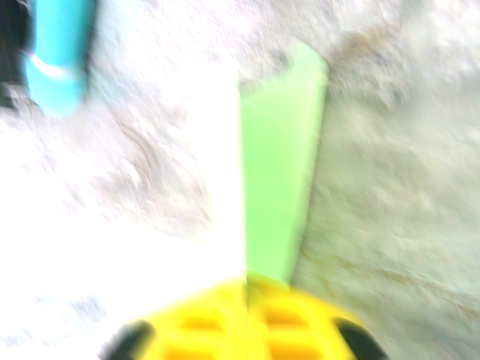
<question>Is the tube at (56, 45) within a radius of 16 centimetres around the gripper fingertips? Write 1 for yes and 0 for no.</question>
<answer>0</answer>
